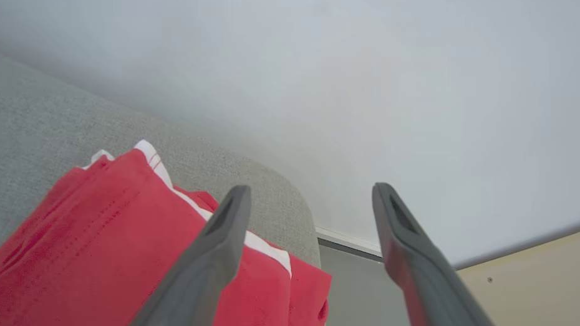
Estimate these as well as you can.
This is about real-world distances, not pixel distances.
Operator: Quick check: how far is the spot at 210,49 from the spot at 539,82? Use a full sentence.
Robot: Measured point to point, the spot at 210,49 and the spot at 539,82 are 42 cm apart.
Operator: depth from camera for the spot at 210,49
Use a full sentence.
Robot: Measured from the camera, the spot at 210,49 is 36 cm away.
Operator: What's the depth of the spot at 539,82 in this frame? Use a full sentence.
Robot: The range from the camera to the spot at 539,82 is 37 cm.
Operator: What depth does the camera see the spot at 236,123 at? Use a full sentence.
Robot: The spot at 236,123 lies at roughly 44 cm from the camera.
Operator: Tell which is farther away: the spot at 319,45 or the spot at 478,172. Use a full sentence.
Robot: Of the spot at 319,45 and the spot at 478,172, the one farther from the camera is the spot at 478,172.
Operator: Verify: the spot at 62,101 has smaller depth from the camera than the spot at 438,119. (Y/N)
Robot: Y.
